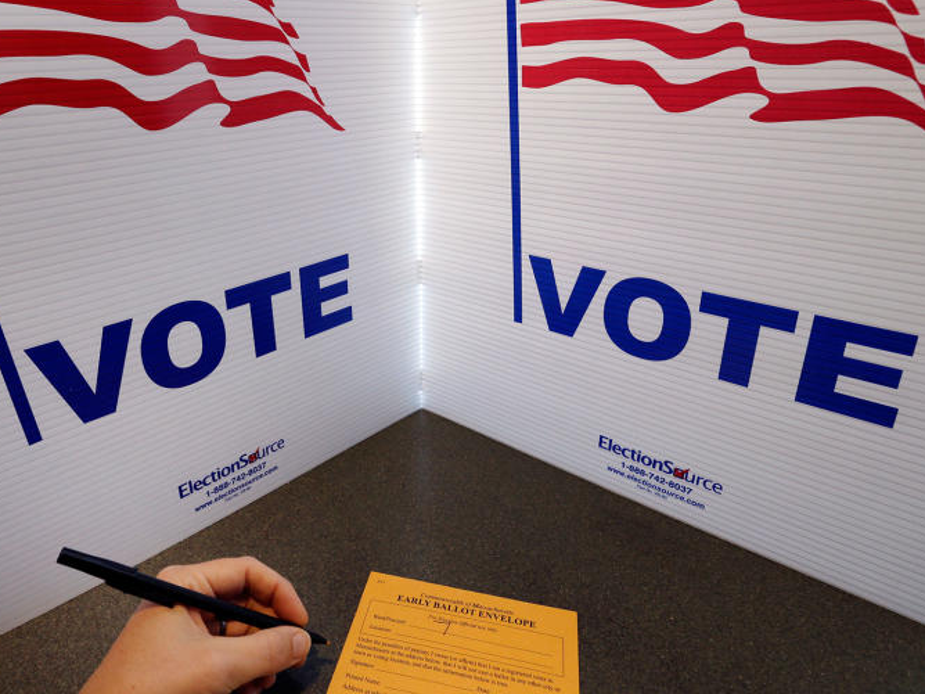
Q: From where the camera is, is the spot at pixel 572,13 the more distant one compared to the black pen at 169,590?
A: yes
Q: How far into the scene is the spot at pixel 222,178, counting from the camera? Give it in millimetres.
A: 503 millimetres
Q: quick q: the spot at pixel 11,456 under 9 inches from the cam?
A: no
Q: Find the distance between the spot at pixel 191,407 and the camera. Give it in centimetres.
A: 52.0 centimetres
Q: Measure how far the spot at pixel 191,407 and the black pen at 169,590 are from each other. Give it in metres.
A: 0.172 metres
